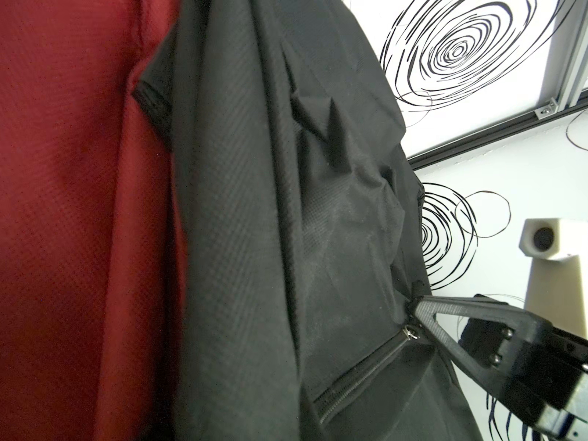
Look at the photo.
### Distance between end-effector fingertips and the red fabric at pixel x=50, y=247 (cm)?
About 7.8cm.

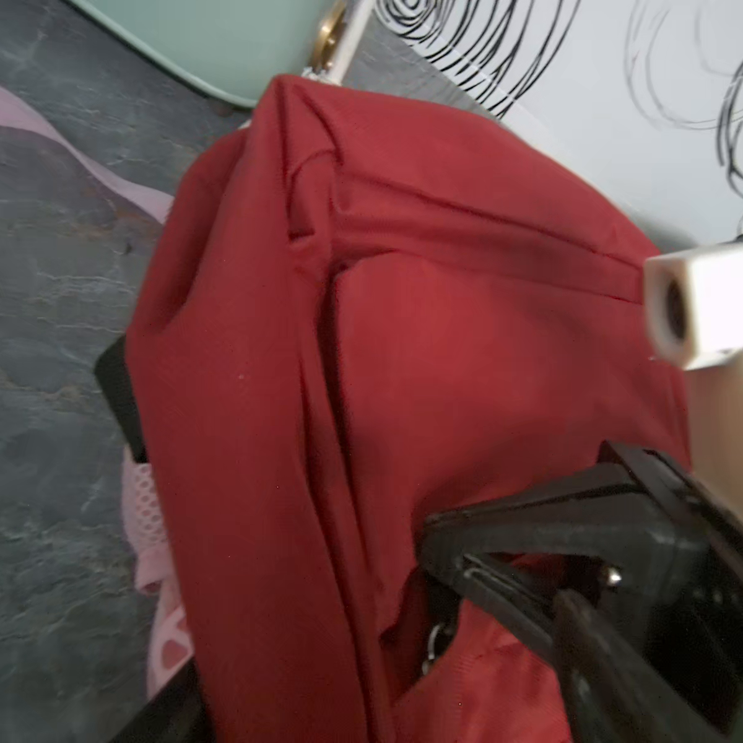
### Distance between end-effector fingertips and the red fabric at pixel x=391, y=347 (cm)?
About 8.8cm.

